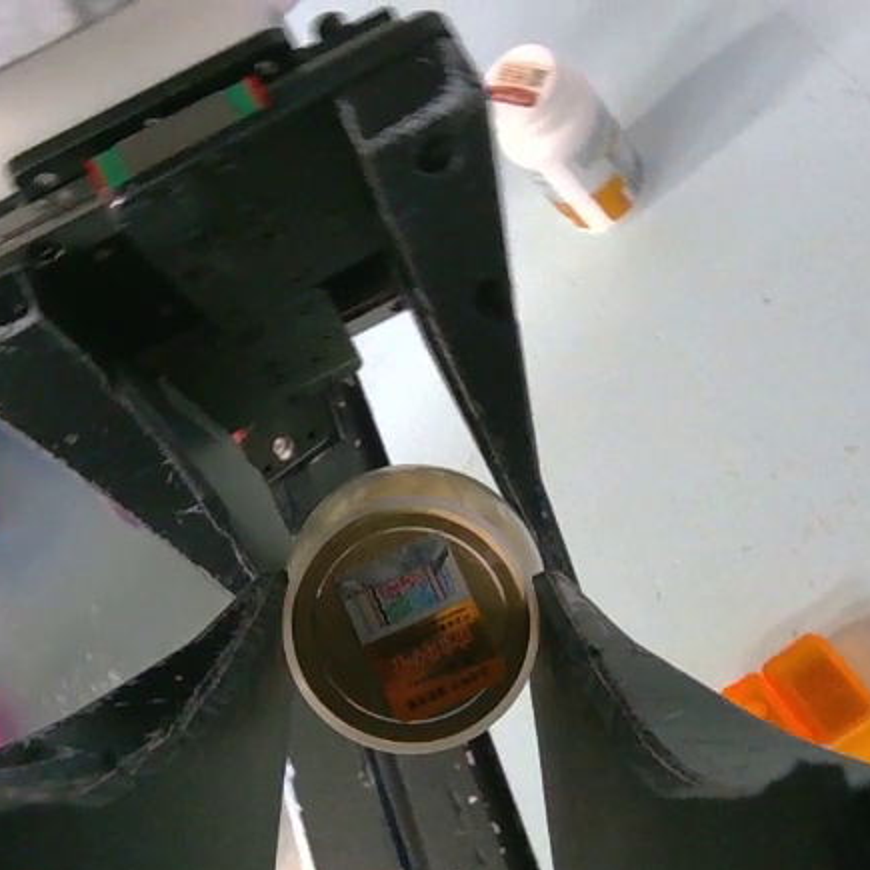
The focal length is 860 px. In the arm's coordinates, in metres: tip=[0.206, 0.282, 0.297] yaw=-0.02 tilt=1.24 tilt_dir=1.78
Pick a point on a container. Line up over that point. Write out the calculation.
Container: at (415, 561)
Where the gripper would land: (416, 582)
Offset right in the picture ≈ 0.010 m
Offset up in the picture ≈ 0.000 m
Picture right, in the arm's axes = (cos(yaw), sin(yaw)) = (cos(-0.02), sin(-0.02)) = (1.000, -0.020)
Picture up, in the arm's axes = (-sin(yaw), cos(yaw)) = (0.020, 1.000)
Move = offset right × picture right + offset up × picture up = 0.010 × (1.000, -0.020) + 0.000 × (0.020, 1.000) = (0.010, 0.000) m
Target = tip + move = (0.206, 0.282) + (0.010, 0.000) = (0.216, 0.282) m
Distance to move = √(0.010² + 0.000²) = 0.010 m
Lined up already (within 0.02 m)? 0.010 < 0.02, so yes
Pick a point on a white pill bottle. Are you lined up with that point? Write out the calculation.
White pill bottle: at (563, 139)
Where the gripper would land: (416, 582)
Offset right in the picture ≈ -0.049 m, ignoring height (the point only appears right of the landing spot because of the viewpoint)
Offset up in the picture ≈ 0.240 m
Picture right, in the arm's axes = (cos(yaw), sin(yaw)) = (cos(-0.02), sin(-0.02)) = (1.000, -0.020)
Picture up, in the arm's axes = (-sin(yaw), cos(yaw)) = (0.020, 1.000)
Move = offset right × picture right + offset up × picture up = -0.049 × (1.000, -0.020) + 0.240 × (0.020, 1.000) = (-0.044, 0.241) m
Target = tip + move = (0.206, 0.282) + (-0.044, 0.241) = (0.162, 0.523) m
Distance to move = √((-0.044)² + 0.241²) = 0.245 m
Lined up (within 0.02 m)? 0.245 ≥ 0.02, so no
